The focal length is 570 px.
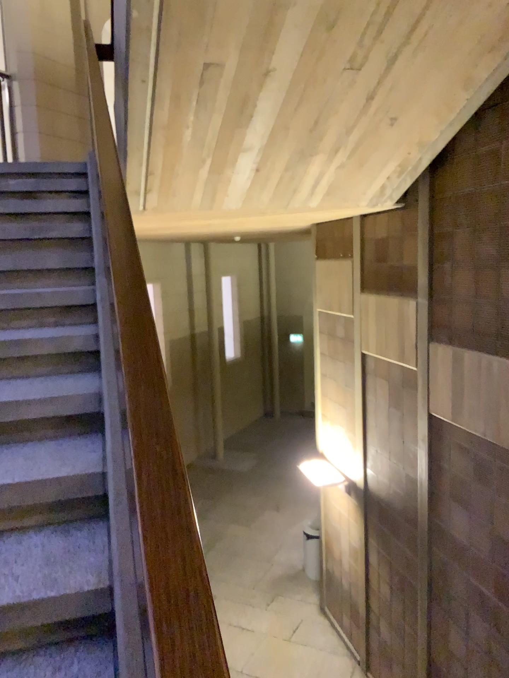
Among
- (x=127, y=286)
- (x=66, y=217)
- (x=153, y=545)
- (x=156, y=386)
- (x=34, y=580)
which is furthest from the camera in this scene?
(x=66, y=217)

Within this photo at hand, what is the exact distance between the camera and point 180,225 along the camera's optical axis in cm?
499

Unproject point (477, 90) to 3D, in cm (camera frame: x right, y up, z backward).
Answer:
(135, 146, -344)

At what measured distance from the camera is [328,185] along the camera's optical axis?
14.4ft

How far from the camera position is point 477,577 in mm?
4121

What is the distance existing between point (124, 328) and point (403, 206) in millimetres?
4377

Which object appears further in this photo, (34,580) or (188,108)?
(188,108)

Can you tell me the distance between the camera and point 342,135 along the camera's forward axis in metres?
3.67

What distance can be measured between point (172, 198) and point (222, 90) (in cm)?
125

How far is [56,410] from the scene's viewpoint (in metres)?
1.87

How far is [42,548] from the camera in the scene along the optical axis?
4.76 feet

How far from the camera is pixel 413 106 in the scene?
3.48 metres

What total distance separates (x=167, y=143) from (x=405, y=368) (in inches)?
108

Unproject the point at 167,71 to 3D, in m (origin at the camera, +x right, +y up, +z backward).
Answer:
(-0.44, 1.33, -2.91)

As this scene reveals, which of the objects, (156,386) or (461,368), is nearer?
(156,386)

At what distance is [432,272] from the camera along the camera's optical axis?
444 centimetres

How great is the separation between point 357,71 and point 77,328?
2097 millimetres

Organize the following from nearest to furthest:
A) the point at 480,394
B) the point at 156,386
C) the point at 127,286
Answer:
1. the point at 156,386
2. the point at 127,286
3. the point at 480,394

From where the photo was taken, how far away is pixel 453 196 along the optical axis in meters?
4.10

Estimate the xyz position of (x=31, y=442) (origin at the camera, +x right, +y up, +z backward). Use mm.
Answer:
(-699, -350, -1796)

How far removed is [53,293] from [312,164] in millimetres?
2219

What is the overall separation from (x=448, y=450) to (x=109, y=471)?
3551 millimetres

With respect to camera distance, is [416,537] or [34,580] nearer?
[34,580]
